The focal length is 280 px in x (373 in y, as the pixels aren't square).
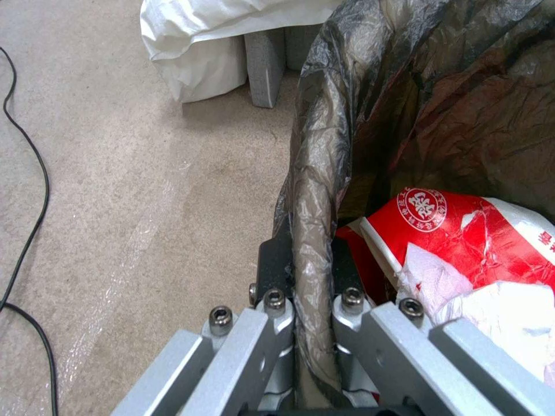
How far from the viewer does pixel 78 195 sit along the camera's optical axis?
62.8 centimetres

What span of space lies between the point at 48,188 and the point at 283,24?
1.963 ft

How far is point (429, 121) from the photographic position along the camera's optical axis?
0.642ft

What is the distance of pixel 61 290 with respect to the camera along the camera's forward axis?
523mm

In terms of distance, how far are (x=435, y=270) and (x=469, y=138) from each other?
78mm

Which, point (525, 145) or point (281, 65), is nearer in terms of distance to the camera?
point (525, 145)

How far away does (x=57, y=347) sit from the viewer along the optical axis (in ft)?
1.551

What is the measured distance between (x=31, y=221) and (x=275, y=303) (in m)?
0.728

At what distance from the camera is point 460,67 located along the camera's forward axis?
6.28 inches

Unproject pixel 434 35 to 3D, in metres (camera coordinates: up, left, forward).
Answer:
(0.072, -0.087, 0.152)

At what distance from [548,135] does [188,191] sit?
0.565 m

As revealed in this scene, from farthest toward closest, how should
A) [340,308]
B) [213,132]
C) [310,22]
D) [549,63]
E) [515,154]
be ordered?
[213,132]
[310,22]
[515,154]
[549,63]
[340,308]

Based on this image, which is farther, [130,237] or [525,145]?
[130,237]

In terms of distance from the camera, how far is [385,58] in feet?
0.452

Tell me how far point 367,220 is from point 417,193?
4.5 cm

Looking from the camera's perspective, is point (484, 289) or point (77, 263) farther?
point (77, 263)

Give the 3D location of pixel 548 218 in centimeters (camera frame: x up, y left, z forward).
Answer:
(-0.4, -20.7, 21.1)

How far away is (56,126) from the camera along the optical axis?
0.744 meters

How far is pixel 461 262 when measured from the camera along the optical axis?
195mm

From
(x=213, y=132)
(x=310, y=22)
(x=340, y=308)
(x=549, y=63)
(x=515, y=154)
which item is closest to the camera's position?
(x=340, y=308)

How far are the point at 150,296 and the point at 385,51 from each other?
492 mm

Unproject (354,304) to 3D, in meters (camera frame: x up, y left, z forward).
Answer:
(-0.025, -0.028, 0.099)

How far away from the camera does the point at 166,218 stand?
58.2cm
